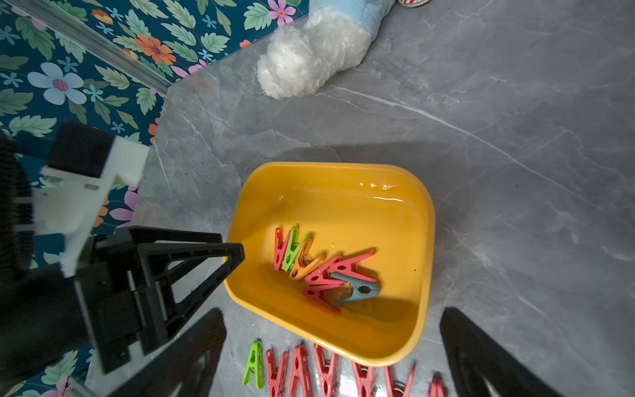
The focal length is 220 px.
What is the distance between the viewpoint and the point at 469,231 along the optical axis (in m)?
0.23

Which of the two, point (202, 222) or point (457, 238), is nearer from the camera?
point (457, 238)

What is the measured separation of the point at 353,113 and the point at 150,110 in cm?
68.4

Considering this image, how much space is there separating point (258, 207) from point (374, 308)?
0.609ft

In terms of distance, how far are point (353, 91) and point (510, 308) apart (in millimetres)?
305

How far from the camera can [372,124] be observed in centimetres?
30.9

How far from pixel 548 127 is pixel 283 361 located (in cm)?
37.5

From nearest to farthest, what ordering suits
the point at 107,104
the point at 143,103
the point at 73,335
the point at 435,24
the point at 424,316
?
1. the point at 73,335
2. the point at 424,316
3. the point at 435,24
4. the point at 107,104
5. the point at 143,103

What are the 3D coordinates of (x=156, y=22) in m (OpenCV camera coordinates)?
(-0.389, -0.367, 0.510)

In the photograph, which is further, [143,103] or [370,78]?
[143,103]

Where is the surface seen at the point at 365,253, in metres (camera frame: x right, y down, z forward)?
(0.048, 0.065, 0.261)

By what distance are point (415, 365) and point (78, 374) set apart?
30.07 inches

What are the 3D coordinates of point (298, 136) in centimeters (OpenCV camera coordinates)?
(-4.3, -8.9, 36.7)

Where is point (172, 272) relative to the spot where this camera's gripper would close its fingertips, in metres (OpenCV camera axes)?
(-0.110, 0.001, 0.063)

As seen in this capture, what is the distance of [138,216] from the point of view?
553mm

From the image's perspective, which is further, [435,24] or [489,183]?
[435,24]

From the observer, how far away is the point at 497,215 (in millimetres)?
219

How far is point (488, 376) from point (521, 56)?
12.33 inches

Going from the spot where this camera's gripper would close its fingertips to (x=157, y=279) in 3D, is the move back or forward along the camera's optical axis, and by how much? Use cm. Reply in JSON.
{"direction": "forward", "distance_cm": 5.5}

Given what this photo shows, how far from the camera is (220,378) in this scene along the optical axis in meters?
0.32

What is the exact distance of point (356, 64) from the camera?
0.33 m

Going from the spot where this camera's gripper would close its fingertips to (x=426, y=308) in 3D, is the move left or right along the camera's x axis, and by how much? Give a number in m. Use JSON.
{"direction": "right", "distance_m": 0.077}

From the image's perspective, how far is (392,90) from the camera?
309 millimetres

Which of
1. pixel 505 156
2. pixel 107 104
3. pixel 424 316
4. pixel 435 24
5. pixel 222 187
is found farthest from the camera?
pixel 107 104

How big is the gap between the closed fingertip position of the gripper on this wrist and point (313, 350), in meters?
0.22

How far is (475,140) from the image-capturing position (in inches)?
9.66

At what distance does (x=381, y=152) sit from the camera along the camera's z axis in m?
0.29
